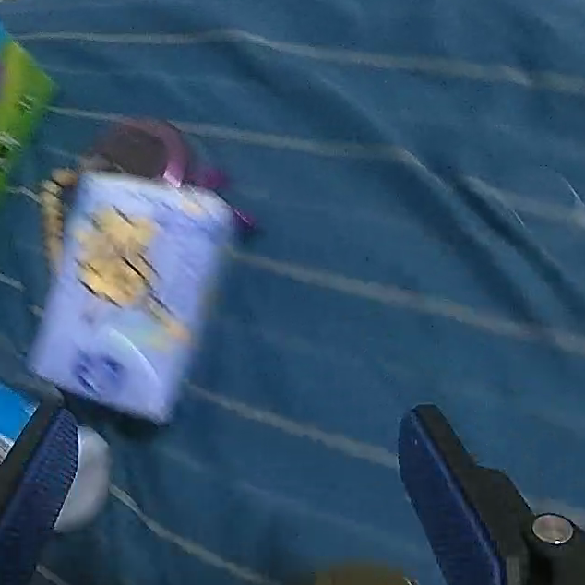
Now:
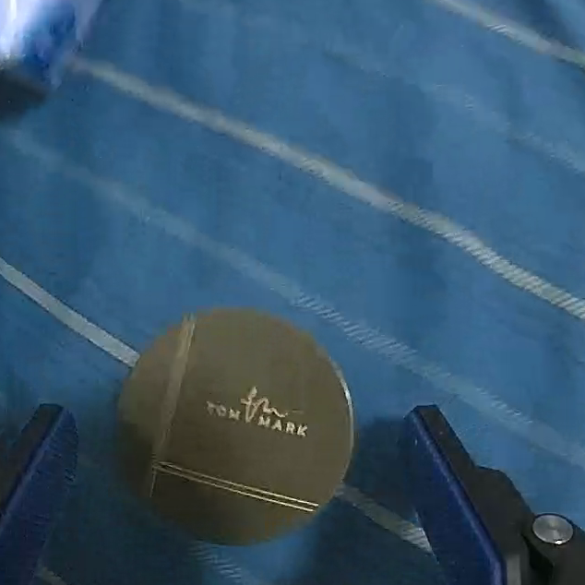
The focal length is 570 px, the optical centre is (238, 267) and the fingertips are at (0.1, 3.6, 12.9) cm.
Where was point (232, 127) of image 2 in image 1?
[324, 436]
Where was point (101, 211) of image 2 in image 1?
[244, 501]
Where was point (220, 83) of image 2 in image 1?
[307, 403]
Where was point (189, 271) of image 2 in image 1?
[312, 533]
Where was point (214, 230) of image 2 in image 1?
[322, 505]
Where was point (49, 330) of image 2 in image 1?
[227, 581]
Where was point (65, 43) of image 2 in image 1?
[189, 386]
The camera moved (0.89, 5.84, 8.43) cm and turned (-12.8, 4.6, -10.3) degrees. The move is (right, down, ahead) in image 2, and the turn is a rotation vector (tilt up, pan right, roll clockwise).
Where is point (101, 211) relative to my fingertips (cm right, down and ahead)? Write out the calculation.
Match in image 1: (244, 501)
Lens distortion: too large to triangulate
Depth ≈ 14.9 cm
Right of the camera = (x - centre x) · depth / focal length = (101 - 238) · 14.9 / 570 = -3.6 cm
Down from the camera = (y - centre y) · depth / focal length = (211 - 267) · 14.9 / 570 = -1.5 cm
Offset = (right, down, depth) - fingertips = (-3.6, -1.5, 14.9) - (0.1, 3.6, 12.9) = (-3.7, -5.1, 2.0) cm
Would the fingertips close on that exact spot? no
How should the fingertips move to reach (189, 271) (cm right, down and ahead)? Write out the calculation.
Match in image 1: (312, 533)
Lens distortion: too large to triangulate
Depth ≈ 14.0 cm
Right of the camera = (x - centre x) · depth / focal length = (189 - 238) · 14.0 / 570 = -1.2 cm
Down from the camera = (y - centre y) · depth / focal length = (271 - 267) · 14.0 / 570 = 0.1 cm
Offset = (right, down, depth) - fingertips = (-1.2, 0.1, 14.0) - (0.1, 3.6, 12.9) = (-1.3, -3.5, 1.1) cm
Would the fingertips close on that exact spot? no
